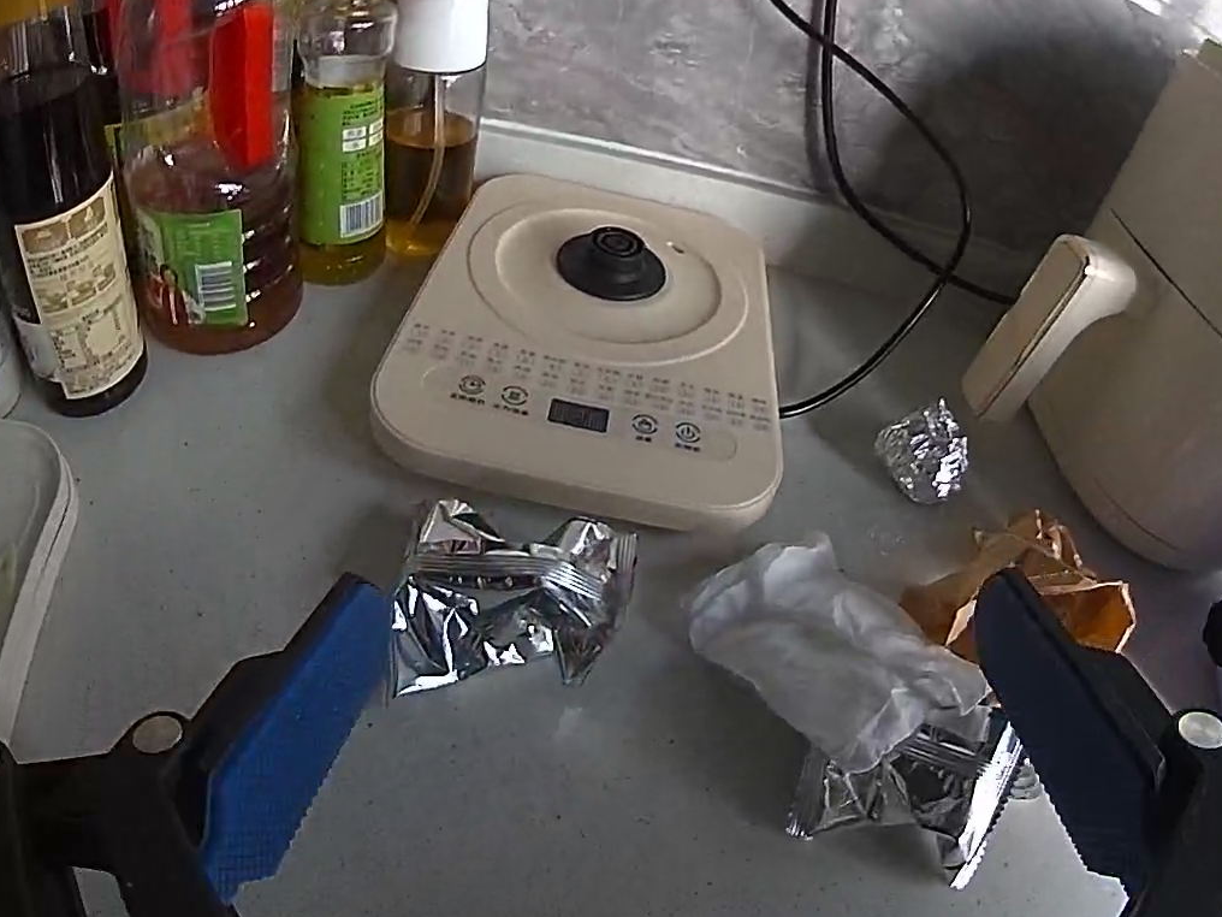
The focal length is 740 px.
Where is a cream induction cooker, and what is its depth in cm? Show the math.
Location: (582, 349)
Opposite edges: (409, 308), (777, 394)
Span in the image = √((777 − 409)² + (394 − 308)²) = 378 px
Actual span ≈ 16.9 cm
Depth = focal length × actual span / span in the image = 740 × 16.9 / 378 = 33.1 cm
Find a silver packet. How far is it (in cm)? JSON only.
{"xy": [901, 788], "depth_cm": 19.3}
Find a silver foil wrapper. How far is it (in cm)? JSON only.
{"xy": [504, 614], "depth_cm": 21.9}
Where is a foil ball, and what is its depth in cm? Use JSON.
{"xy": [923, 451], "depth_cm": 32.3}
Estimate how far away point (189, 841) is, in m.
0.050
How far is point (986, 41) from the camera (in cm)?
38.5
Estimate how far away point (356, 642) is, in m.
0.098
